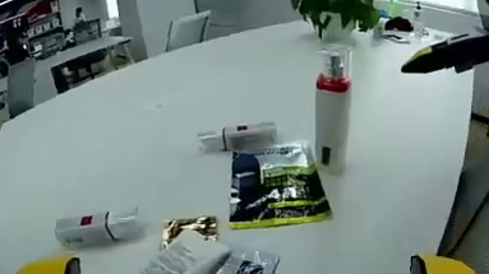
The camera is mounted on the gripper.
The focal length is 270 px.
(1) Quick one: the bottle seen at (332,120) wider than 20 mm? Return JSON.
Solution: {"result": true}
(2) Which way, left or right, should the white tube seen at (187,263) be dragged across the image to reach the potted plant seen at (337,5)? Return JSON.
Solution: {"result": "right"}
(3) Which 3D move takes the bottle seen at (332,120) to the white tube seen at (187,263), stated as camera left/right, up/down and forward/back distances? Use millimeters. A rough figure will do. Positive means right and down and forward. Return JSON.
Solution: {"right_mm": -159, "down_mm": 141, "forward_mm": -74}
